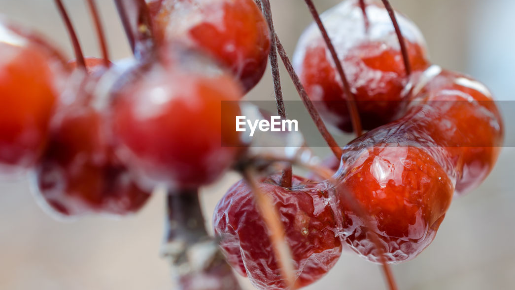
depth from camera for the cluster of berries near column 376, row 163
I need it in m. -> 0.062 metres.
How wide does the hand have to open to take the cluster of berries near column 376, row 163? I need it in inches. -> 0.7 inches.
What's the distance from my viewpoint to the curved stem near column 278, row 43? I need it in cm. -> 6.4 centimetres.
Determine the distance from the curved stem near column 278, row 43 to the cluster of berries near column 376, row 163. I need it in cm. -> 1.3 centimetres.
